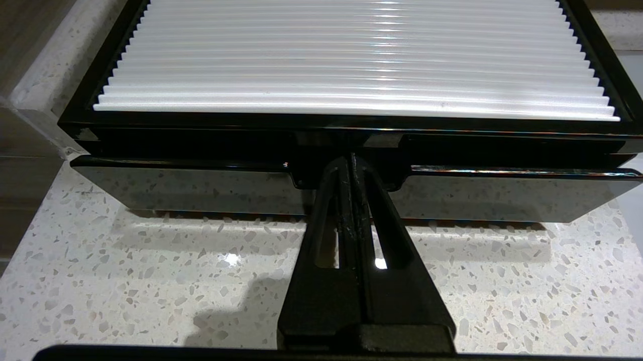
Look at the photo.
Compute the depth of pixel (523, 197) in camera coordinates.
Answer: Close to 13.3 centimetres.
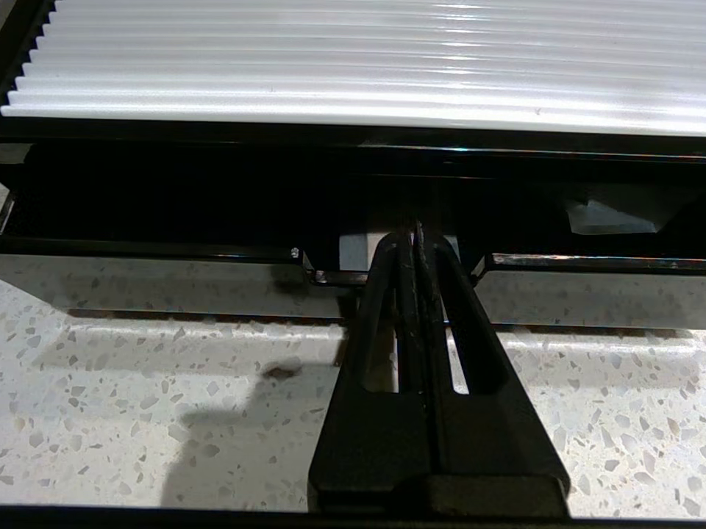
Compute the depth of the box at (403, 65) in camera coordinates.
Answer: Close to 12.0 centimetres.
